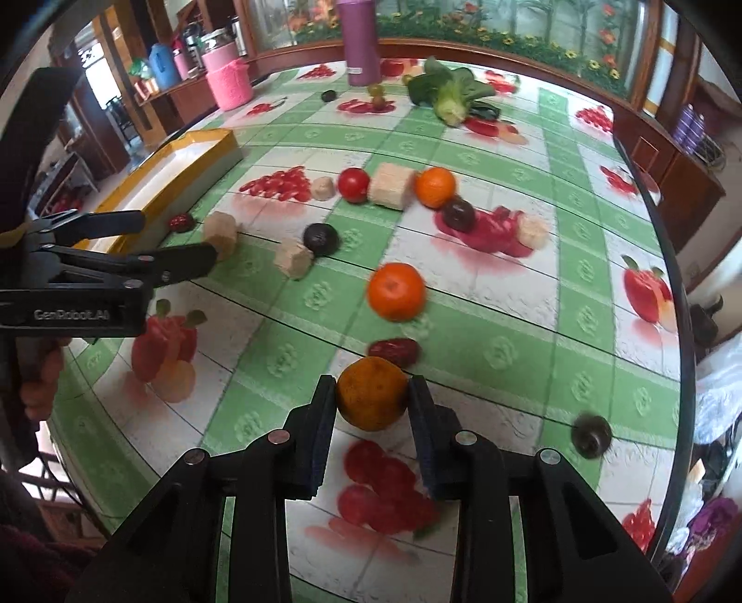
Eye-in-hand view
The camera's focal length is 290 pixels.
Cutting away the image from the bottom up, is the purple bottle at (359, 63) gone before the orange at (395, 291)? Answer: no
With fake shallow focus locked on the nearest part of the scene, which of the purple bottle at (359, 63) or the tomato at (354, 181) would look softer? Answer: the purple bottle
